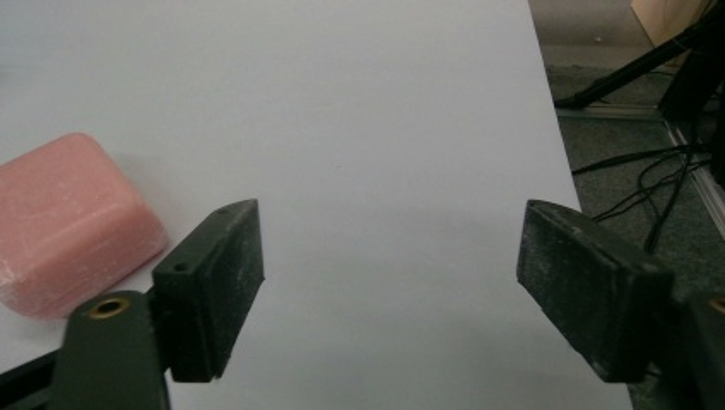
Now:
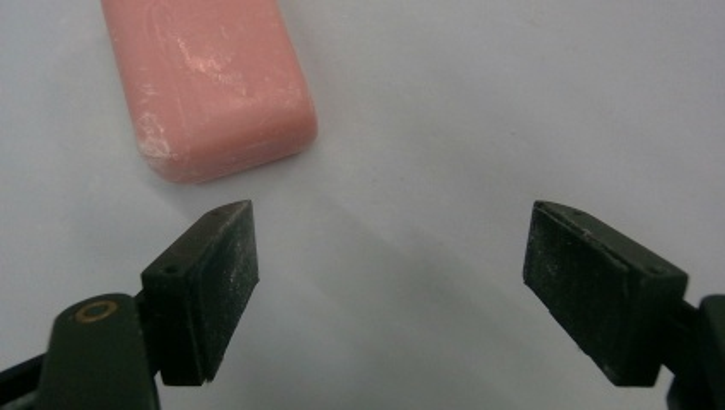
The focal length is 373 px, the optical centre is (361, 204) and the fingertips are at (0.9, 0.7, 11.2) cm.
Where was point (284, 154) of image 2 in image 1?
[139, 254]
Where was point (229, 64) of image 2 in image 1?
[66, 200]
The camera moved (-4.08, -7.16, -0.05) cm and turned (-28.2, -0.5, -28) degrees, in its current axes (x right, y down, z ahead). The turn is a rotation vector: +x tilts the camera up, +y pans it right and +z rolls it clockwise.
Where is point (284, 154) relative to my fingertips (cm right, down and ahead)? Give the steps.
Match in image 1: (139, 254)
Lens distortion: small
Corrected for the turn = (139, 254) rotated by (28.2, 0.5, 28) degrees = (165, -58)
Parallax in y = -58 - 154 = -212 px
Pixels from centre = -58 - 204 = -262 px
Depth = (focal length × move down - pixels from centre × move ahead) / parallax = (373 × (-7.16) - (-262) × (-0.05)) / (-212) = (-2670.68 - 13.1) / (-212) = -2683.78 / (-212) = 12.7 cm
Right of the camera = (x - centre x) × depth / focal length = (284 - 361) × 12.7 / 373 = -2.6 cm
Down from the camera = (y - centre y) × depth / focal length = (154 - 204) × 12.7 / 373 = -1.7 cm
From the fingertips = (right, down, depth) - fingertips = (-2.6, -1.7, 12.7) - (0.9, 0.7, 11.2) = (-3.5, -2.4, 1.5) cm
Between the fingers? no
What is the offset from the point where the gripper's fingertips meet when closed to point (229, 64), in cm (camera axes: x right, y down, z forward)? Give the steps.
Match in image 1: (66, 200)
Lens distortion: small
Corrected for the turn = (66, 200) rotated by (28.2, 0.5, 28) degrees = (92, -180)
Parallax in y = -180 - 64 = -244 px
Pixels from centre = -180 - 204 = -384 px
Depth = (focal length × move down - pixels from centre × move ahead) / parallax = (373 × (-7.16) - (-384) × (-0.05)) / (-244) = (-2670.68 - 19.2) / (-244) = -2689.88 / (-244) = 11.0 cm
Right of the camera = (x - centre x) × depth / focal length = (229 - 361) × 11.0 / 373 = -3.9 cm
Down from the camera = (y - centre y) × depth / focal length = (64 - 204) × 11.0 / 373 = -4.1 cm
From the fingertips = (right, down, depth) - fingertips = (-3.9, -4.1, 11.0) - (0.9, 0.7, 11.2) = (-4.8, -4.8, -0.2) cm
Between the fingers? no
